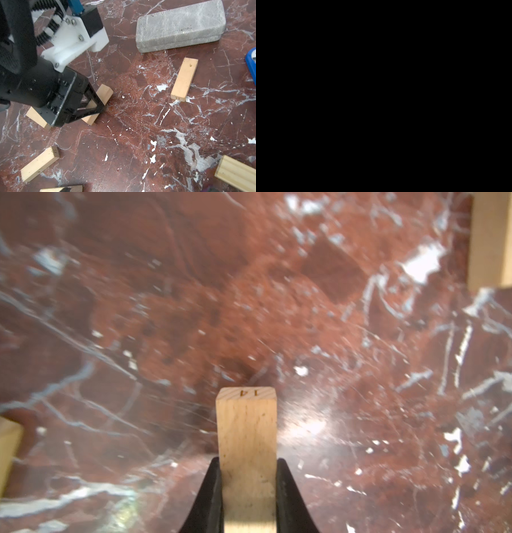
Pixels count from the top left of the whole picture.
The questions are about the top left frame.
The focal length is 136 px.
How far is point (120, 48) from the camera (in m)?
0.33
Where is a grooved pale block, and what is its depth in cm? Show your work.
Pixel: (248, 181)
Edges: (242, 191), (253, 168)
Size in pixels = sqrt((253 - 242)**2 + (191 - 168)**2) = 25 px
Physical size ~ 3.0 cm
Distance from the camera = focal length * physical size / size in pixels = 136 * 3.0 / 25 = 16.3 cm
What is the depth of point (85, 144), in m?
0.26
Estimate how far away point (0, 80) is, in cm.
12.4
